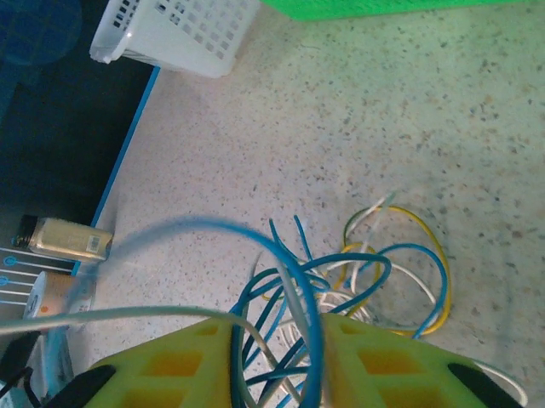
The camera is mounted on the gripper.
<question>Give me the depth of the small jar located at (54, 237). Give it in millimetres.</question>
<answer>Close to 412 mm.</answer>
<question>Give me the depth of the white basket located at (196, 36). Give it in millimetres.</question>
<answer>Close to 299 mm.</answer>
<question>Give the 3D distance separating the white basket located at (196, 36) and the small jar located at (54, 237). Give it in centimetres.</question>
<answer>Roughly 30.2 cm in a straight line.</answer>
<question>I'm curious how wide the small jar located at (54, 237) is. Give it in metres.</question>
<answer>Somewhere near 0.045 m.</answer>
